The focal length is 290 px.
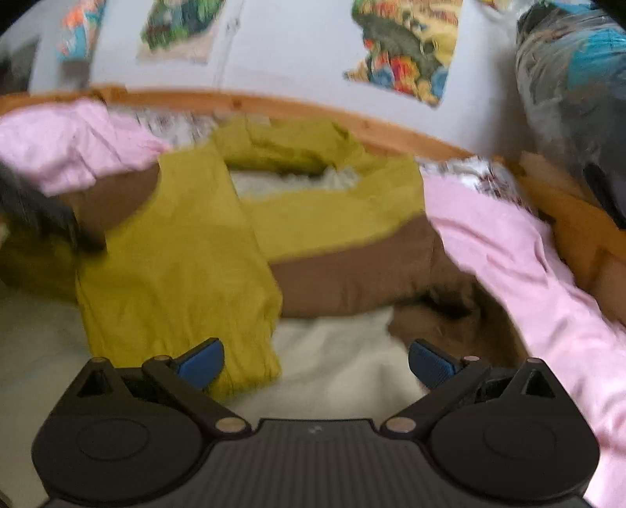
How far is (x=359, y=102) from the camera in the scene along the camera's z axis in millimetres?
558

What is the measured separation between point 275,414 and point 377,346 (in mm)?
90

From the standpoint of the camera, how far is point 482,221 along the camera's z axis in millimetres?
330

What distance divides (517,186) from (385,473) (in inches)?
20.36

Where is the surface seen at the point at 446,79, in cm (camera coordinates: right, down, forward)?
(29.2, -43.7, 50.6)

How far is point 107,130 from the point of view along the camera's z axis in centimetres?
36.2

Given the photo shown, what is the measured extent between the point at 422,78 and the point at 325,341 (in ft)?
2.04

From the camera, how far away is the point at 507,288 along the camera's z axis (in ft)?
0.81

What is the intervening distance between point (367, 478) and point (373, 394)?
0.384ft

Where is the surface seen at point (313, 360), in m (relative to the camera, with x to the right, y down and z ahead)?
(-0.003, 0.054, 0.173)

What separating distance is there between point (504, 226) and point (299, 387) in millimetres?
330

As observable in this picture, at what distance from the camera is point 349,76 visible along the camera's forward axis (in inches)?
20.96

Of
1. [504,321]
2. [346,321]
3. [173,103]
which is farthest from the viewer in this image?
[173,103]

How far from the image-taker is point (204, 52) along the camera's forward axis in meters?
0.52

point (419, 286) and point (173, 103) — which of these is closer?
point (419, 286)

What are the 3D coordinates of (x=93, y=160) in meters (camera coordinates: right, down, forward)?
(-0.348, -0.175, 0.327)

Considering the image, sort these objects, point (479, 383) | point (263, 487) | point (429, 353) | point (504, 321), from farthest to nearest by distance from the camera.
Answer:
point (504, 321) > point (429, 353) > point (479, 383) > point (263, 487)

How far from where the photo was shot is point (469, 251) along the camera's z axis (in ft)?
0.97

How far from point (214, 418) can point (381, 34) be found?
0.72 metres

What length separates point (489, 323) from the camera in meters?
0.19

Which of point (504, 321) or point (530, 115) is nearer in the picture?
point (504, 321)

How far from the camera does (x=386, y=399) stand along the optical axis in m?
0.15

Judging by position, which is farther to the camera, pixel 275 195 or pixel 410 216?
pixel 275 195
